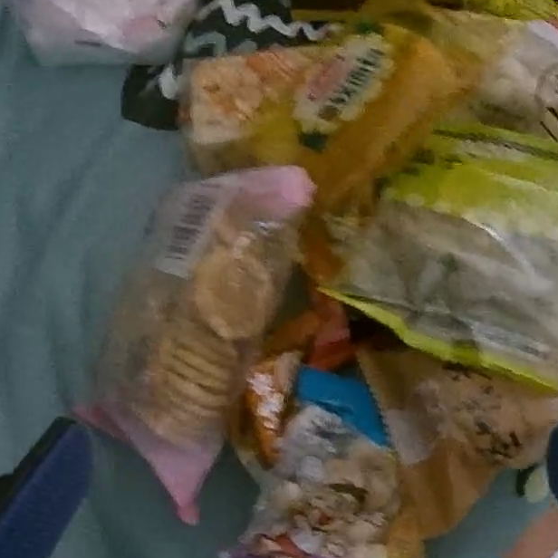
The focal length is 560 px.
Prompt: If the pale blue cloth at (1, 195) were slid straight up to the top edge of the photo, would it still be in the left half?
Response: yes

Prompt: After rotating the image 180 degrees, would the pink-edged cracker pack be shown lower than the small popcorn-like packet at (336, 503)?
Response: yes

Prompt: Would the small popcorn-like packet at (336, 503) have a bigger row number than the pink-edged cracker pack in an image array where row 0 is the top?
Response: yes

Prompt: In the camera's image, would moving the small popcorn-like packet at (336, 503) straight to the left head it toward the pink-edged cracker pack?
Response: yes

Prompt: Cropping steadily from the right border, which object starts losing pixels first: the pink-edged cracker pack or the small popcorn-like packet at (336, 503)?
Response: the small popcorn-like packet

